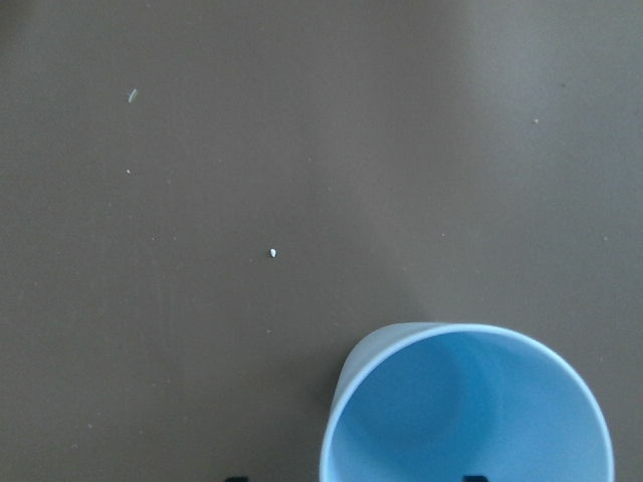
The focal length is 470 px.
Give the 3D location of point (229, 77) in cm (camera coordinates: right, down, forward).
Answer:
(-4.3, -7.8, 22.0)

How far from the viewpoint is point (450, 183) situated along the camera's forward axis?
0.22 meters

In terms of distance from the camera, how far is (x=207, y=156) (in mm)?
215

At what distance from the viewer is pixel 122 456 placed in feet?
0.65

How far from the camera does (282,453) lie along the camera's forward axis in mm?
200

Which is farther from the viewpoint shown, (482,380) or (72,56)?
(72,56)

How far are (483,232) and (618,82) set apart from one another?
0.329 ft

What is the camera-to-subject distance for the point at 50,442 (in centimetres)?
19.8

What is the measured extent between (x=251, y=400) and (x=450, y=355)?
8.8cm

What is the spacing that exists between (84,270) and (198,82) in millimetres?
100

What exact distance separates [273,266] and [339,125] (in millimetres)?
73

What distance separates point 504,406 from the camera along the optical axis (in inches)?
7.42

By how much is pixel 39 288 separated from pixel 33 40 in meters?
0.12

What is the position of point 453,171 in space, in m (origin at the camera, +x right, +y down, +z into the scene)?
(0.061, -0.034, 0.216)

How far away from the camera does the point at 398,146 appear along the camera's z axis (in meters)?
0.22

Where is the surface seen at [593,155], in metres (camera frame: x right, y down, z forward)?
(0.127, -0.042, 0.219)

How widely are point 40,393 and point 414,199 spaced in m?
0.18

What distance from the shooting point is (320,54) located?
0.22 meters

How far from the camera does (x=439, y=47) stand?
224mm

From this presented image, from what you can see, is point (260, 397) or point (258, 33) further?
point (258, 33)

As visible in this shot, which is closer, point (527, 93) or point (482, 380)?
point (482, 380)
